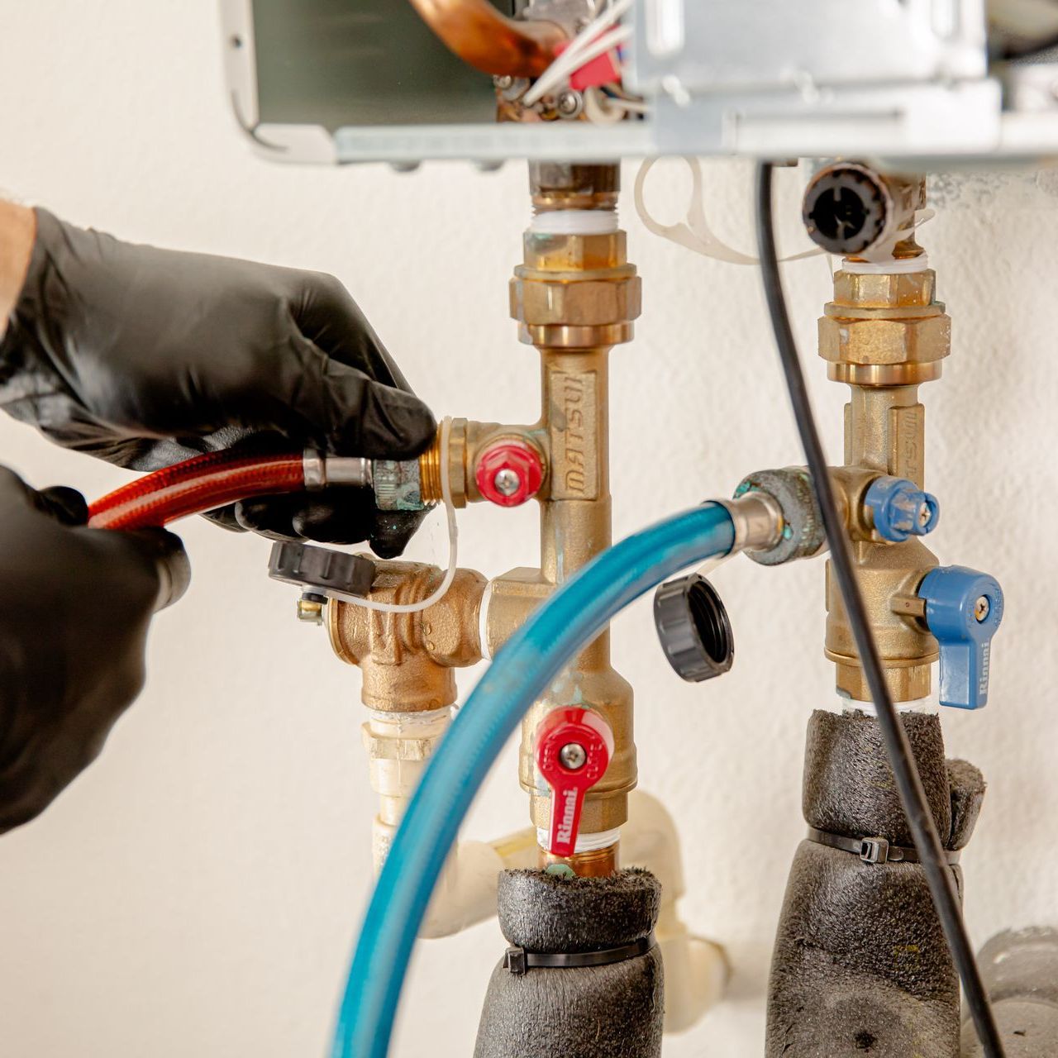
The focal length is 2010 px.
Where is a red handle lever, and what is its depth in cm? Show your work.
Pixel: (571, 768)
Opposite edges: (561, 855), (578, 709)
Apparent size = √((578 - 561)² + (855 - 709)²) = 147 px
True size ≈ 4.3 cm
Depth = focal length × true size / apparent size = 2010 × 4.3 / 147 = 58.8 cm
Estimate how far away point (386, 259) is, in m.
0.765
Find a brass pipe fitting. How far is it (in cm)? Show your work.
Pixel: (575, 443)
Opposite edges: (570, 169), (575, 866)
Apparent size = √((575 - 570)² + (866 - 169)²) = 697 px
True size ≈ 20.8 cm
Depth = focal length × true size / apparent size = 2010 × 20.8 / 697 = 60.0 cm
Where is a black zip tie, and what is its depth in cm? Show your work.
Pixel: (574, 958)
Opposite edges: (503, 964), (653, 946)
Apparent size = √((653 - 503)² + (964 - 946)²) = 151 px
True size ≈ 4.4 cm
Depth = focal length × true size / apparent size = 2010 × 4.4 / 151 = 58.6 cm
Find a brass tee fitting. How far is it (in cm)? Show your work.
Pixel: (410, 638)
Opposite edges: (361, 695), (475, 573)
Apparent size = √((475 - 361)² + (695 - 573)²) = 167 px
True size ≈ 5.2 cm
Depth = focal length × true size / apparent size = 2010 × 5.2 / 167 = 62.6 cm
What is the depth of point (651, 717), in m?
0.777
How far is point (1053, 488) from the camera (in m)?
0.703
